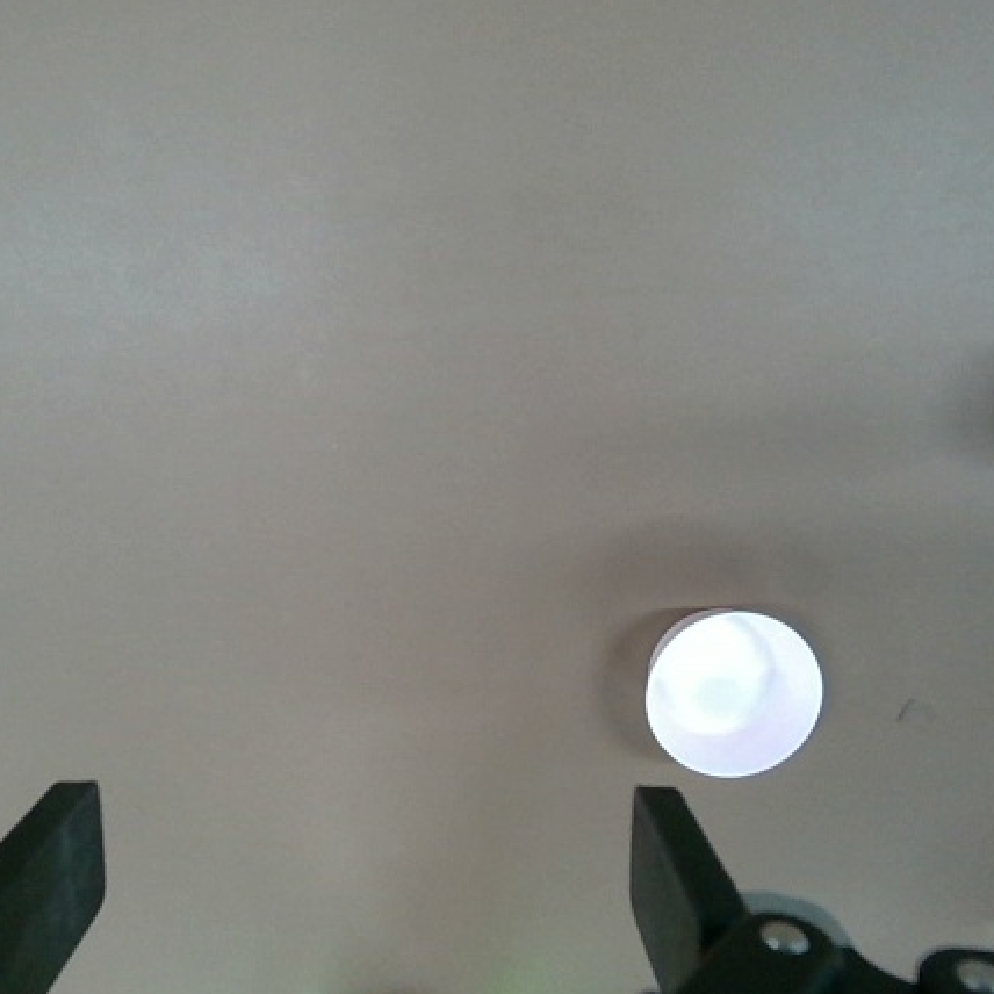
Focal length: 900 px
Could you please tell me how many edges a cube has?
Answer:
Twelve edges
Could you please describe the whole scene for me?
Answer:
A bright white, open container sits on a plain greyish-brown surface, towards the lower right of the view. Two dark gripper fingers reach in from the bottom of the photo, and the rest of the surface is mostly empty with soft shadows and reflections.
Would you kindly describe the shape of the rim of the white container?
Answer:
The rim of the white container is round, appearing nearly circular.
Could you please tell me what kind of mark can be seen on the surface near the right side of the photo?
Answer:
There is a small, thin, dark squiggly mark on the surface.
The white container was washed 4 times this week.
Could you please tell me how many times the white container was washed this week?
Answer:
The white container was washed 4 times this week.
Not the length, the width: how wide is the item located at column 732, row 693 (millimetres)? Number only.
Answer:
122
